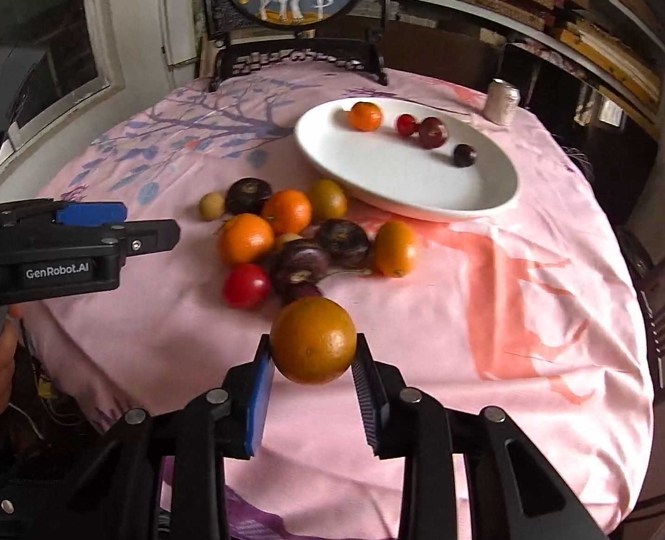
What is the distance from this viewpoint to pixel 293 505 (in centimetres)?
10.6

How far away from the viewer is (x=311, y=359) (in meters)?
0.10

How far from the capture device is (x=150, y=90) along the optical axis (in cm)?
102.4

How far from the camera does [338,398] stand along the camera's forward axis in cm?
14.4

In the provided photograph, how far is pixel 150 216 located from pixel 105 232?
6.83 inches

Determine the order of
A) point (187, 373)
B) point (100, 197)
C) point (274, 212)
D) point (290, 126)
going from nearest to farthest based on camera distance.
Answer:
point (187, 373) → point (274, 212) → point (100, 197) → point (290, 126)

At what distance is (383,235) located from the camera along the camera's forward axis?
0.19m

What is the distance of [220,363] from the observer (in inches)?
6.14

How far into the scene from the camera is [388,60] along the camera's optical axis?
99.4 cm

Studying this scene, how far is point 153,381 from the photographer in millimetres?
139

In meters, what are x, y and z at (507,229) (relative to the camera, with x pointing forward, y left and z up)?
(0.245, -0.176, 0.040)

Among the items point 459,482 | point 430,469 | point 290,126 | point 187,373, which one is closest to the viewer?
point 430,469

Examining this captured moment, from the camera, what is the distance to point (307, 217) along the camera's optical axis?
209mm

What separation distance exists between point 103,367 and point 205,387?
73 millimetres

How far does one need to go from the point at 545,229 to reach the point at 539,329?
0.14 metres

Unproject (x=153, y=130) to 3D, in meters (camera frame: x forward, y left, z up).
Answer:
(0.366, 0.296, 0.235)

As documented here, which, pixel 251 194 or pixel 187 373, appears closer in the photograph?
pixel 187 373

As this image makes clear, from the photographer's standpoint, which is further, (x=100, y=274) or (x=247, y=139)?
(x=247, y=139)

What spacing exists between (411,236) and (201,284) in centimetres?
15.4

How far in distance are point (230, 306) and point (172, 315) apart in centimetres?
4.3

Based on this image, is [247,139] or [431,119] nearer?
[431,119]

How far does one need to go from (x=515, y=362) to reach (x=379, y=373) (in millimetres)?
143

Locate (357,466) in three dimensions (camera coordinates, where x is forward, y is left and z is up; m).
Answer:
(0.119, -0.014, -0.099)
